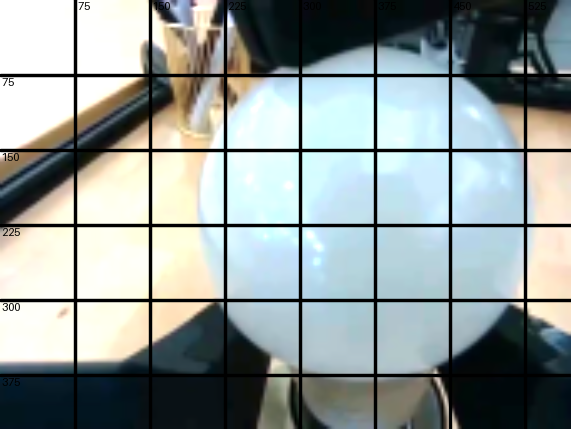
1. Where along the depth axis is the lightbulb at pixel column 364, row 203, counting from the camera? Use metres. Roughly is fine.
~0.05 meters
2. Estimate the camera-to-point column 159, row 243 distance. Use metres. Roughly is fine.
~0.26 meters
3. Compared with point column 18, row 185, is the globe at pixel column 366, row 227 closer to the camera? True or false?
true
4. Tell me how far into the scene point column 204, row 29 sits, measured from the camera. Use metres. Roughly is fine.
~0.33 meters
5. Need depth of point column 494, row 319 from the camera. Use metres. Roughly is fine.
~0.06 meters
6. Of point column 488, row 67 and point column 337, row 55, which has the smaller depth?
point column 337, row 55
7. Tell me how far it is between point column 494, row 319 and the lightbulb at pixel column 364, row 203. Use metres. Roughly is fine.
~0.03 meters
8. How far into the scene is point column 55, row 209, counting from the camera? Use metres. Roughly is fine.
~0.29 meters
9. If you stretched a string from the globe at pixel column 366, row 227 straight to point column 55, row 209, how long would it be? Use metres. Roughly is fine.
~0.30 meters
